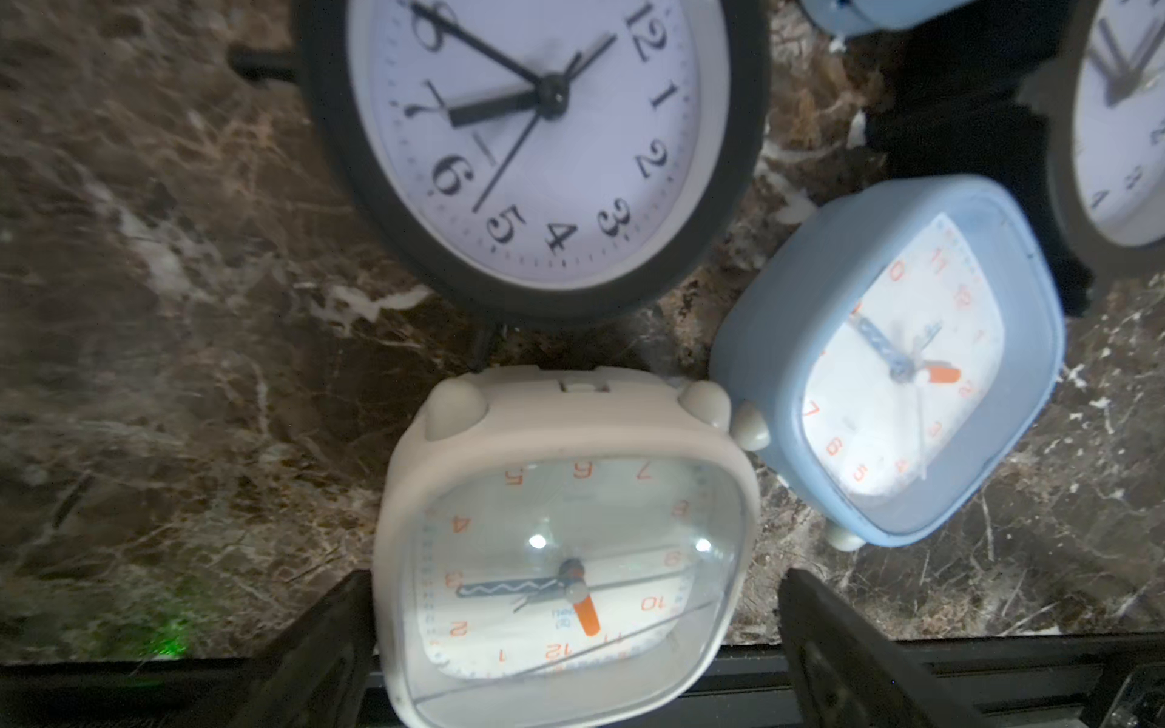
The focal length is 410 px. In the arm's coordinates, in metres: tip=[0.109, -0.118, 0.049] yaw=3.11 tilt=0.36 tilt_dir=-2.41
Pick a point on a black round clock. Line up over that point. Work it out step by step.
Black round clock: at (1029, 87)
Where the gripper would land: (544, 495)
Offset right in the image ≈ 0.113 m
Offset up in the image ≈ 0.110 m
Image right, in the arm's axes = (cos(yaw), sin(yaw)) = (cos(3.11), sin(3.11)) = (-1.000, 0.032)
Image up, in the arm's axes = (-sin(yaw), cos(yaw)) = (-0.032, -1.000)
Move = offset right × image right + offset up × image up = 0.113 × (-1.000, 0.032) + 0.110 × (-0.032, -1.000) = (-0.117, -0.106) m
Goal = tip + move = (0.109, -0.118) + (-0.117, -0.106) = (-0.008, -0.224) m
Length of the move = √((-0.117)² + (-0.106)²) = 0.158 m
Lined up already (within 0.02 m)? 0.158 ≥ 0.02, so no
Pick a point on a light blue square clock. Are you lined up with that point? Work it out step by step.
Light blue square clock: at (888, 350)
Where the gripper would land: (544, 495)
Offset right in the image ≈ 0.100 m
Offset up in the image ≈ 0.046 m
Image right, in the arm's axes = (cos(yaw), sin(yaw)) = (cos(3.11), sin(3.11)) = (-1.000, 0.032)
Image up, in the arm's axes = (-sin(yaw), cos(yaw)) = (-0.032, -1.000)
Move = offset right × image right + offset up × image up = 0.100 × (-1.000, 0.032) + 0.046 × (-0.032, -1.000) = (-0.101, -0.043) m
Goal = tip + move = (0.109, -0.118) + (-0.101, -0.043) = (0.008, -0.161) m
Length of the move = √((-0.101)² + (-0.043)²) = 0.110 m
Lined up (within 0.02 m)? 0.110 ≥ 0.02, so no
